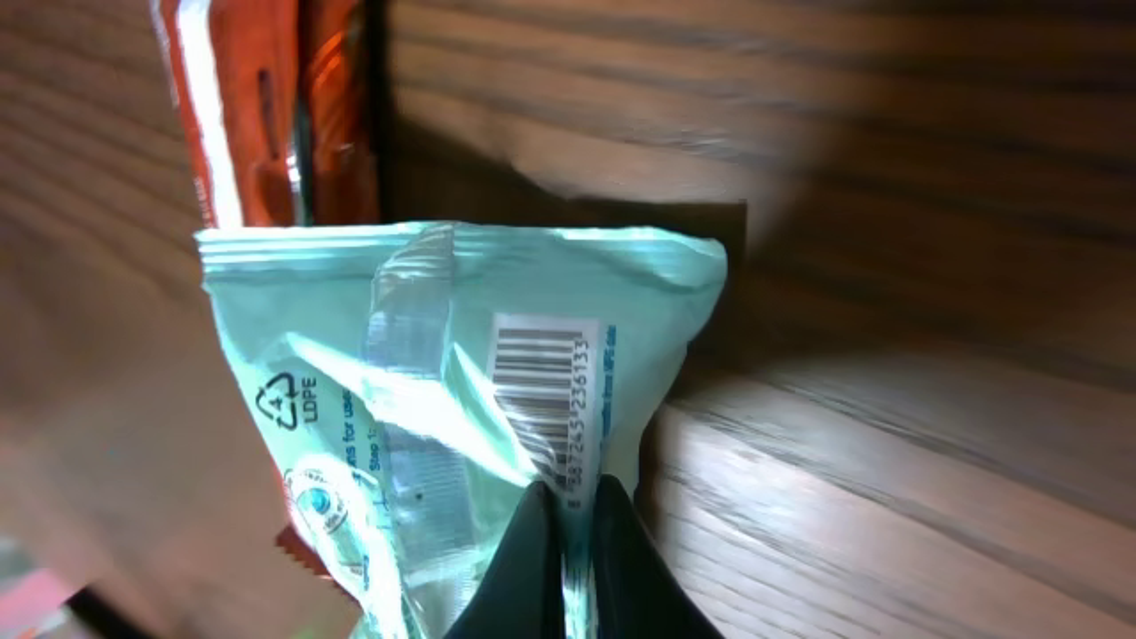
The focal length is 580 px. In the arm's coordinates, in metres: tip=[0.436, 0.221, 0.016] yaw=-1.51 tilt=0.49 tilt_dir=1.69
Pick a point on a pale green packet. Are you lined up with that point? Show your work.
Pale green packet: at (455, 354)
Where the gripper would land: (626, 436)
Offset right in the image ≈ -0.016 m
Offset up in the image ≈ 0.030 m
Image right, in the arm's axes = (cos(yaw), sin(yaw)) = (cos(-1.51), sin(-1.51)) = (0.061, -0.998)
Image up, in the arm's axes = (-sin(yaw), cos(yaw)) = (0.998, 0.061)
Move = offset right × image right + offset up × image up = -0.016 × (0.061, -0.998) + 0.030 × (0.998, 0.061) = (0.029, 0.018) m
Goal = tip + move = (0.436, 0.221) + (0.029, 0.018) = (0.465, 0.239) m
Distance to move = √(0.029² + 0.018²) = 0.034 m
Lined up (within 0.02 m)? 0.034 ≥ 0.02, so no
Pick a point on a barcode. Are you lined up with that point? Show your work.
Barcode: at (542, 366)
Where the gripper would land: (626, 436)
Offset right in the image ≈ -0.002 m
Offset up in the image ≈ 0.031 m
Image right, in the arm's axes = (cos(yaw), sin(yaw)) = (cos(-1.51), sin(-1.51)) = (0.061, -0.998)
Image up, in the arm's axes = (-sin(yaw), cos(yaw)) = (0.998, 0.061)
Move = offset right × image right + offset up × image up = -0.002 × (0.061, -0.998) + 0.031 × (0.998, 0.061) = (0.031, 0.004) m
Goal = tip + move = (0.436, 0.221) + (0.031, 0.004) = (0.467, 0.225) m
Distance to move = √(0.031² + 0.004²) = 0.031 m
Lined up (within 0.02 m)? 0.031 ≥ 0.02, so no
